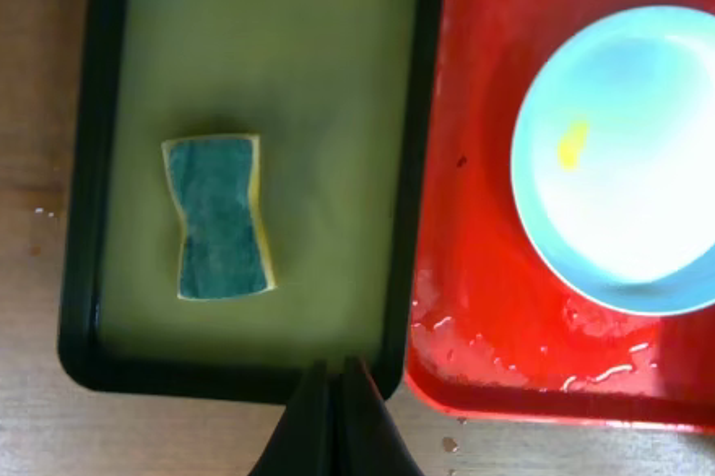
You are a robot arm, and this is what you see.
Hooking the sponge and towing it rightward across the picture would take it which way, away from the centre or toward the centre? toward the centre
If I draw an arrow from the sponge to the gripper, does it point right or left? right
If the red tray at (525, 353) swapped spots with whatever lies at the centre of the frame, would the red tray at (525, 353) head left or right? left
